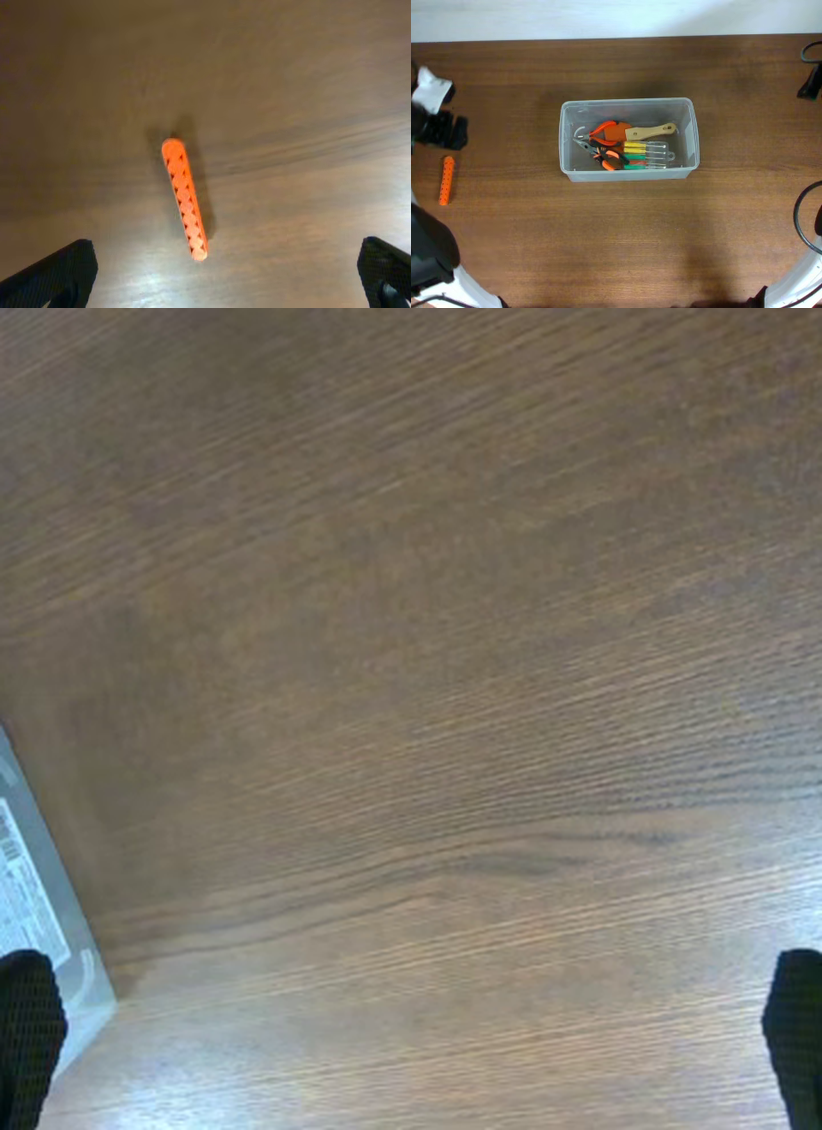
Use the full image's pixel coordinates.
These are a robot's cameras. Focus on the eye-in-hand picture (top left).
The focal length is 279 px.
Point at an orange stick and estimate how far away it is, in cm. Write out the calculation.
Pixel: (183, 198)
Edge pixels: (176, 201), (196, 196)
Apparent span = √((196 − 176)² + (201 − 196)²) = 21 px
Real span ≈ 1.8 cm
Distance from the camera = focal length × real span / apparent span = 279 × 1.8 / 21 = 23.9 cm
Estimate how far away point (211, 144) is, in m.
0.256
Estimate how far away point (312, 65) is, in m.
0.235
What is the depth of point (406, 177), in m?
0.257
